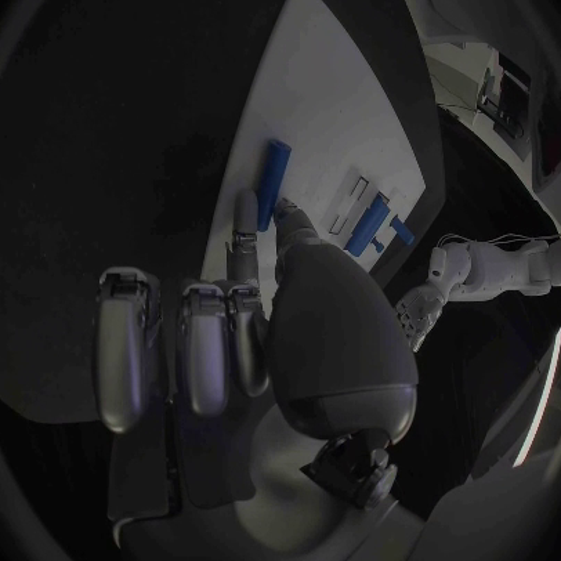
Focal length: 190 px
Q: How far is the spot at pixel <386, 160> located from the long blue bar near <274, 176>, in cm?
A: 15.3
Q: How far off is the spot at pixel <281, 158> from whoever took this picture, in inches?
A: 4.1
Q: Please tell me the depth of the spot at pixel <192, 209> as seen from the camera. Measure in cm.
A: 11.2
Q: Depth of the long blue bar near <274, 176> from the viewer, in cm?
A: 11.1
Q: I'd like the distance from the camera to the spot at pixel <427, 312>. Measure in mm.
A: 334
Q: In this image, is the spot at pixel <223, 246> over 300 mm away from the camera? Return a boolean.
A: false
